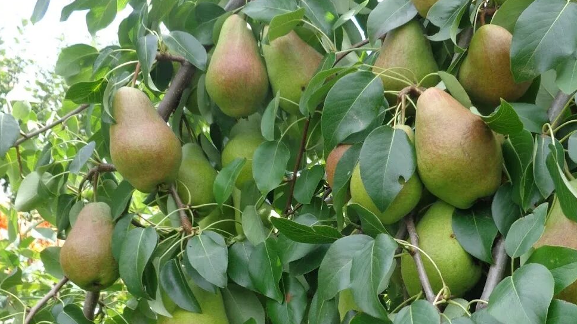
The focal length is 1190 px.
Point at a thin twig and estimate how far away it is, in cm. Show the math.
Pixel: (297, 166)
Edge pixels: (285, 215), (309, 117)
Size in the image = √((309 − 285)² + (215 − 117)²) = 101 px
Actual size ≈ 8.8 cm
Distance = focal length × actual size / size in the image = 1190 × 8.8 / 101 = 103.7 cm
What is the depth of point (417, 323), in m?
0.760
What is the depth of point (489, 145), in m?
0.854
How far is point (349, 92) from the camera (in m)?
0.902
